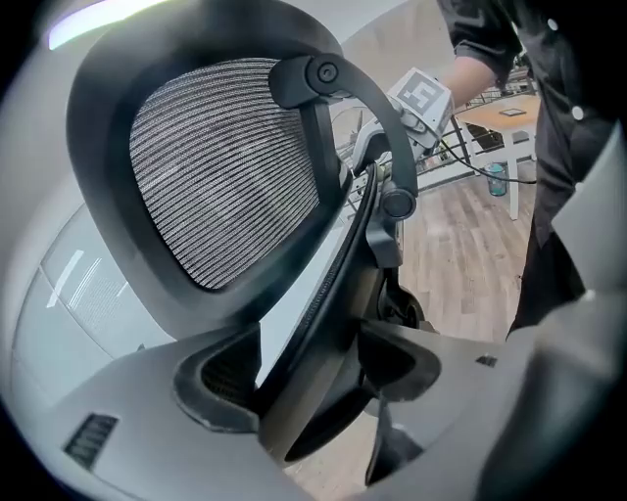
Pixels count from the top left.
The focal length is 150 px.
Comparing the surface at <440, 318> with the surface at <420, 202>, the object at greater depth is the surface at <420, 202>.
Between the surface at <368, 159> and the surface at <443, 269>, the one closer to the camera is the surface at <368, 159>.
In this image, the depth of the surface at <409, 281> is roughly 39 in.
Comparing how far the surface at <431, 226> and the surface at <419, 269> are from the camera, the nearer is the surface at <419, 269>.
